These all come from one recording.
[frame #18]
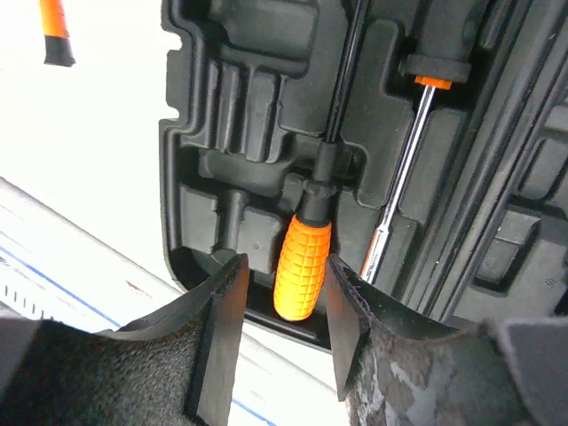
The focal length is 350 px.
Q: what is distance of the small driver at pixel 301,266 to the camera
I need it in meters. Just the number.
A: 0.183
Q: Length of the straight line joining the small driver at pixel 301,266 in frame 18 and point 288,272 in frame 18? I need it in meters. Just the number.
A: 0.009
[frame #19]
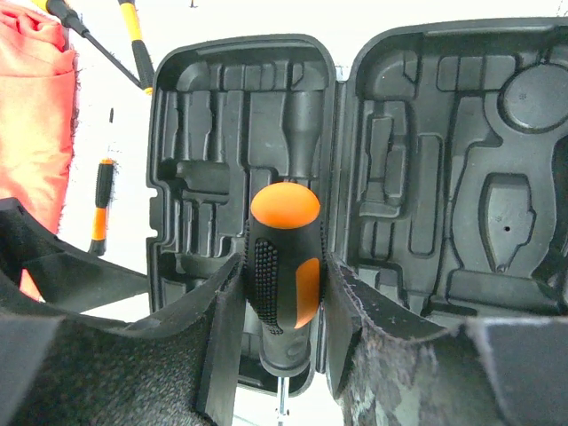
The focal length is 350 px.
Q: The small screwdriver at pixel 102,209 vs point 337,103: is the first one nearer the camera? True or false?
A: False.
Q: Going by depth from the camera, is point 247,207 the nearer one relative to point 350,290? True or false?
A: False.
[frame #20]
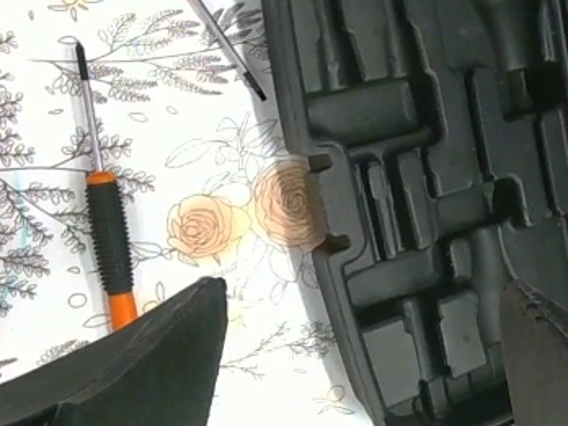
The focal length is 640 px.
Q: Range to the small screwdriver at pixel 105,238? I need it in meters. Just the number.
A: 0.246
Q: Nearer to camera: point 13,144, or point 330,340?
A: point 13,144
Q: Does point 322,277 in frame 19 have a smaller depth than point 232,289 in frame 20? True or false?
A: True.
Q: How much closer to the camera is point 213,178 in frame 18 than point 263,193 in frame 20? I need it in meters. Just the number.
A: 0.071
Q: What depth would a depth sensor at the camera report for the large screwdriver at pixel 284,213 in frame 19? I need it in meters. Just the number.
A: 0.110
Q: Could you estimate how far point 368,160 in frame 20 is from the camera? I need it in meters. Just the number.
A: 0.263
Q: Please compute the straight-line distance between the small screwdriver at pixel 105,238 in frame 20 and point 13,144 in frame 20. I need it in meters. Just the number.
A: 0.047
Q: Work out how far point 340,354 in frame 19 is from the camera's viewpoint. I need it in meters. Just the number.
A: 0.098
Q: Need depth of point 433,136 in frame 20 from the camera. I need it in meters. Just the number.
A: 0.272
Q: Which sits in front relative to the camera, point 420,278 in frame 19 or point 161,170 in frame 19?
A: point 420,278 in frame 19
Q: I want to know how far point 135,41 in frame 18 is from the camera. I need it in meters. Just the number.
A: 0.198
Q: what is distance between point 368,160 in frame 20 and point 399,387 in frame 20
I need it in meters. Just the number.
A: 0.099
